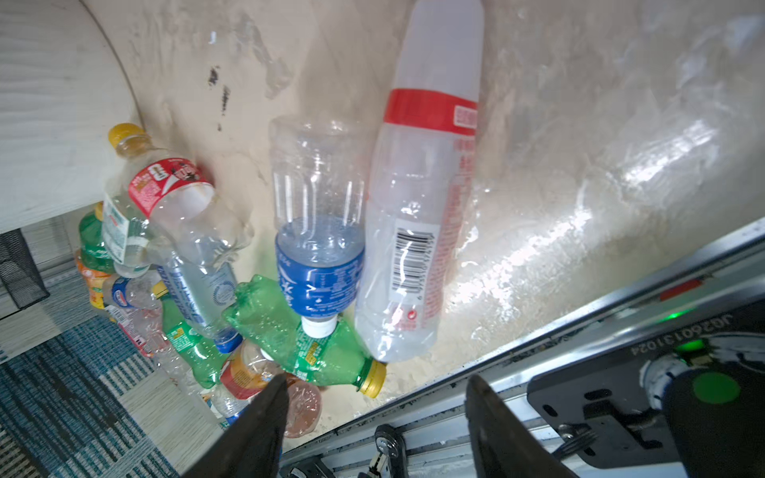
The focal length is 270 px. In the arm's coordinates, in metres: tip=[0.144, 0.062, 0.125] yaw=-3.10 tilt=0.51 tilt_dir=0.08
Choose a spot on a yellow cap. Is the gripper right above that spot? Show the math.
Yellow cap: at (126, 130)
Where the gripper would land: (435, 282)
Error right in the image ≈ -0.314 m
Error up in the image ≈ 0.054 m
Image right, in the arm's axes = (cos(yaw), sin(yaw)) = (cos(-3.10), sin(-3.10)) = (-0.999, -0.042)
Image up, in the arm's axes = (-sin(yaw), cos(yaw)) = (0.042, -0.999)
Move = error right · image right + error up · image up = -0.314 · (-0.999, -0.042) + 0.054 · (0.042, -0.999) = (0.316, -0.041) m
Target = tip + move = (0.144, 0.062) + (0.316, -0.041) = (0.460, 0.021) m
Length of the move = √(0.316² + (-0.041)²) = 0.319 m
Lined up (within 0.02 m)? 0.319 ≥ 0.02, so no
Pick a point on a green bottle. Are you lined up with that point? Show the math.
Green bottle: at (330, 361)
Where the gripper would land: (435, 282)
Error right in the image ≈ -0.085 m
Error up in the image ≈ -0.114 m
Image right, in the arm's axes = (cos(yaw), sin(yaw)) = (cos(-3.10), sin(-3.10)) = (-0.999, -0.042)
Image up, in the arm's axes = (-sin(yaw), cos(yaw)) = (0.042, -0.999)
Move = error right · image right + error up · image up = -0.085 · (-0.999, -0.042) + (-0.114) · (0.042, -0.999) = (0.080, 0.117) m
Target = tip + move = (0.144, 0.062) + (0.080, 0.117) = (0.224, 0.179) m
Length of the move = √(0.080² + 0.117²) = 0.142 m
Lined up (within 0.02 m)? 0.142 ≥ 0.02, so no
